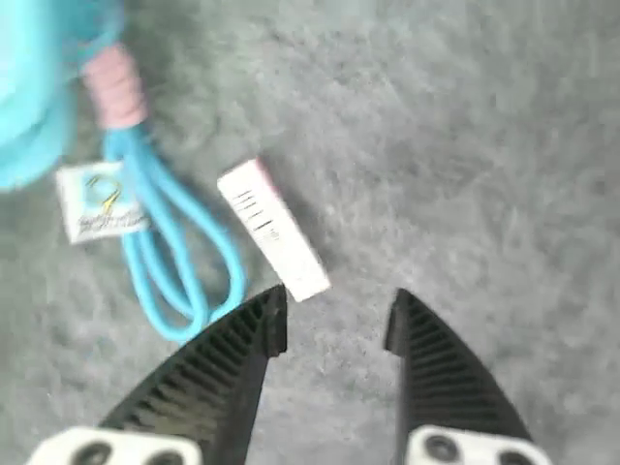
1. The length of the small white-and-pink eraser is what? In cm, please. Just the number.
6.4
2. Could a parallel gripper set to 4.7 cm close around the small white-and-pink eraser? Yes or no?
yes
